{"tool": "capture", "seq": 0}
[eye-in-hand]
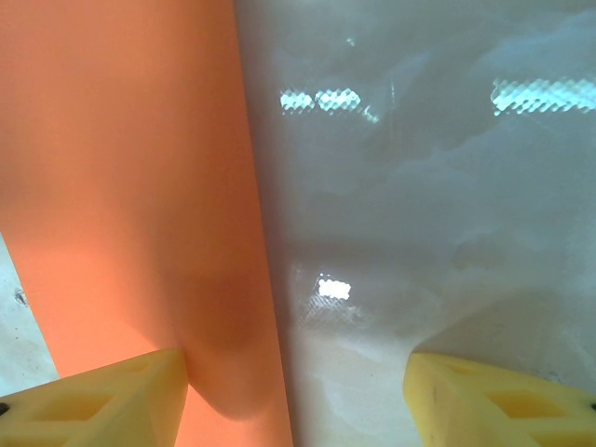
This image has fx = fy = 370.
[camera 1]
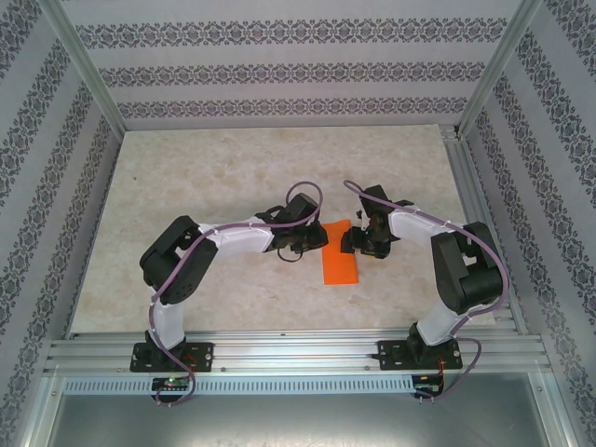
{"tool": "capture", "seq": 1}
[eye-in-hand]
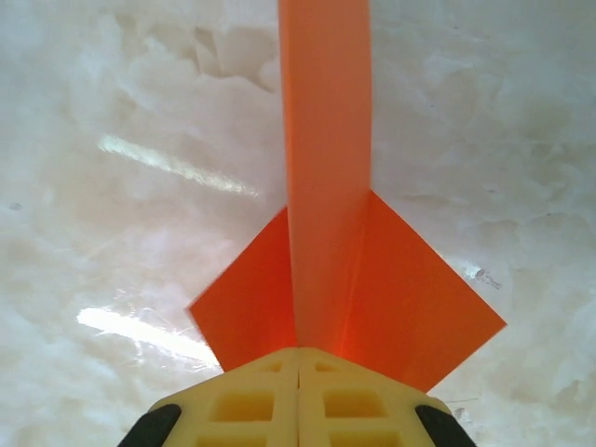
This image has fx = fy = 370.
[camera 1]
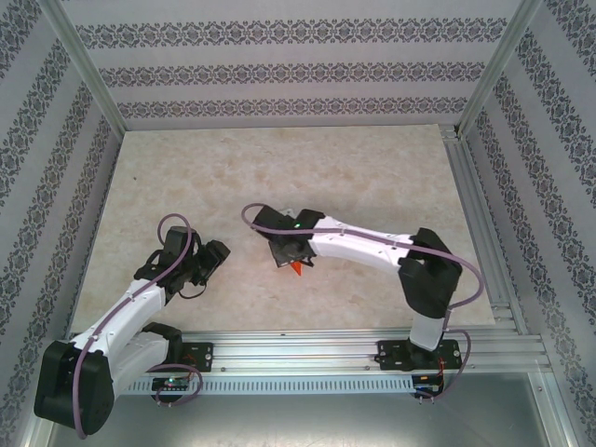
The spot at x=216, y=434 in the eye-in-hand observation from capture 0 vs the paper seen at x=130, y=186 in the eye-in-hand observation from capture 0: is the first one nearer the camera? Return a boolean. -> False
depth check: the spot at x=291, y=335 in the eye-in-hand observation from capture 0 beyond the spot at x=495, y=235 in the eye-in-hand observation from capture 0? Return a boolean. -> True
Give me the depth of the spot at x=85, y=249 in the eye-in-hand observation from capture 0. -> Depth: 9.8 cm.
